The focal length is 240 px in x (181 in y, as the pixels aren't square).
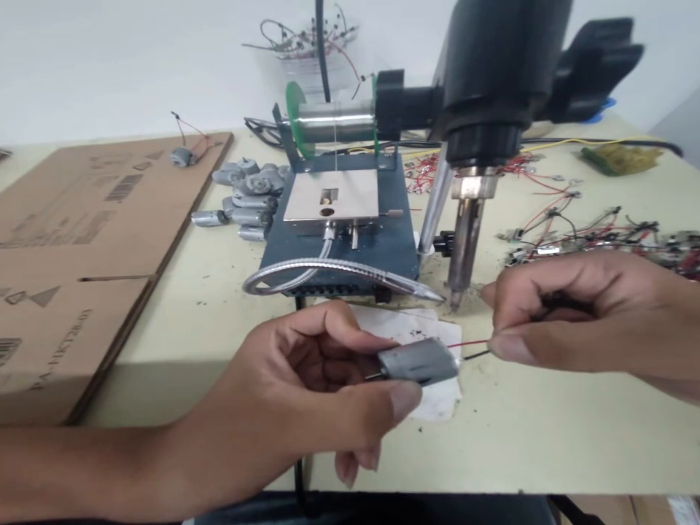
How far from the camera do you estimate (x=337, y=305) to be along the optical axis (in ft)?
0.437

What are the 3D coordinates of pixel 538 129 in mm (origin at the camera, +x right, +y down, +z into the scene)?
(261, -245, 315)

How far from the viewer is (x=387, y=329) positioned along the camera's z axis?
0.629 ft

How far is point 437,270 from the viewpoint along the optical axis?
0.750ft

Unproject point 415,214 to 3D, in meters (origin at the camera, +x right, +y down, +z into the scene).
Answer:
(0.076, -0.075, 0.271)

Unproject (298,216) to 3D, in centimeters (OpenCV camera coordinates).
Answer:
(-3.4, -4.1, 16.2)

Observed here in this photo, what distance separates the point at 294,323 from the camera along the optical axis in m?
0.130

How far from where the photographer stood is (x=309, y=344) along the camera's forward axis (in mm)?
134

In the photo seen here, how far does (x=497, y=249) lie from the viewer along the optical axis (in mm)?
233

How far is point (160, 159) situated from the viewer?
0.381 metres

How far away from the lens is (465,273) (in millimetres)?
85

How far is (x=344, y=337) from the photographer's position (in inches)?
4.79
